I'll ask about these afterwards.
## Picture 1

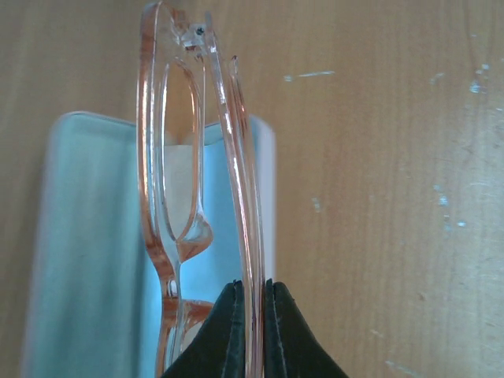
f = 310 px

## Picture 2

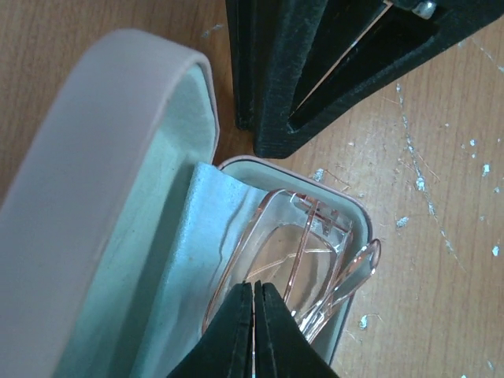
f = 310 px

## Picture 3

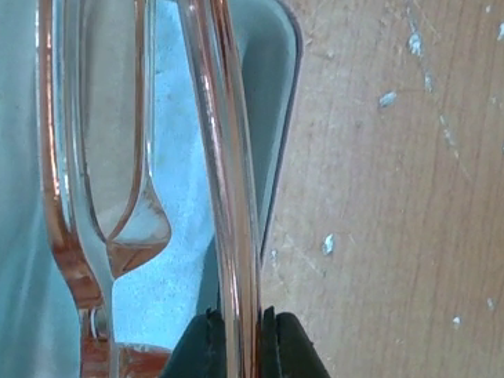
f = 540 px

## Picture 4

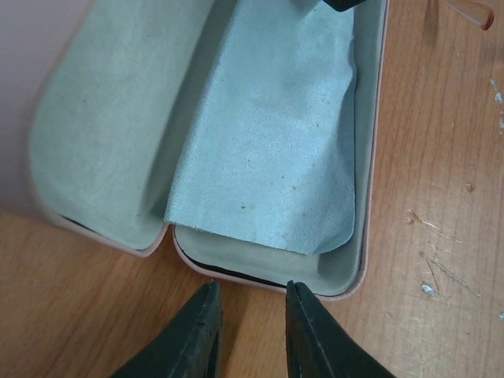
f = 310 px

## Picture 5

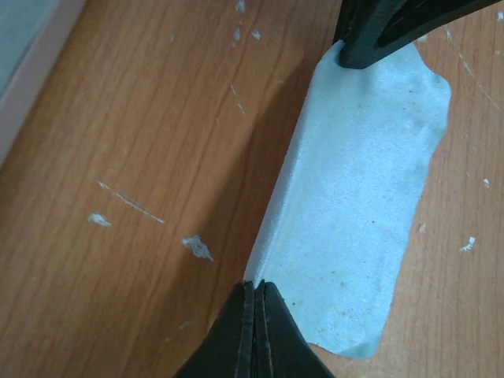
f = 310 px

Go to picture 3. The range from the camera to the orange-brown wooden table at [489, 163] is 0.19 meters.
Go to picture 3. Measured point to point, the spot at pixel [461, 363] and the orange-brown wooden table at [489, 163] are 0.07 meters apart.
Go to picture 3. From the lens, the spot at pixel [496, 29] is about 0.19 meters away.
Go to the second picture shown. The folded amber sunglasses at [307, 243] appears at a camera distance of 0.13 meters.
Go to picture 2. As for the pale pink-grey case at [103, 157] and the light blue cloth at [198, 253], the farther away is the light blue cloth.
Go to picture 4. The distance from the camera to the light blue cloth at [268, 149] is 0.12 meters.
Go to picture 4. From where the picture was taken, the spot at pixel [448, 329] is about 0.12 meters away.
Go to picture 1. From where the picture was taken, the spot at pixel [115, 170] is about 0.18 meters away.
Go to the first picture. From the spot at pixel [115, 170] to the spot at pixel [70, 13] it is 0.15 meters.
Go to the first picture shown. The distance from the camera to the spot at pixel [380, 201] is 0.20 meters.
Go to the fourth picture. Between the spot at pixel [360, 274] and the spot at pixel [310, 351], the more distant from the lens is the spot at pixel [360, 274].
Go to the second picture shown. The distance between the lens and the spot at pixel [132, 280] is 0.12 meters.
